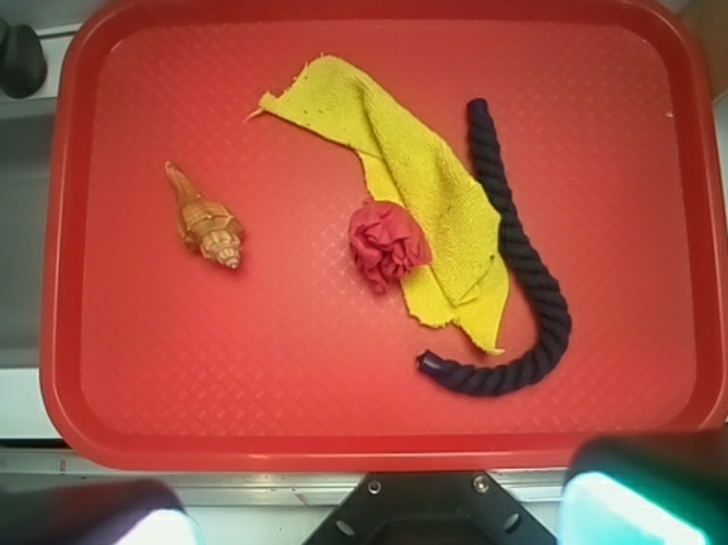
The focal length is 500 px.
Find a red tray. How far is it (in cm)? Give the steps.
Pixel: (381, 419)
Opposite edges: (48, 226), (724, 226)
Size in pixels = 724 − 48 = 676 px
Physical size ≈ 42.6 cm
Distance = focal length × physical size / size in pixels = 500 × 42.6 / 676 = 31.5 cm
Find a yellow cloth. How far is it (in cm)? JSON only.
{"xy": [418, 193], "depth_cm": 30.7}
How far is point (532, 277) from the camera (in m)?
0.304
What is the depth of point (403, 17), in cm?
32.8
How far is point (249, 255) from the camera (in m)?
0.314
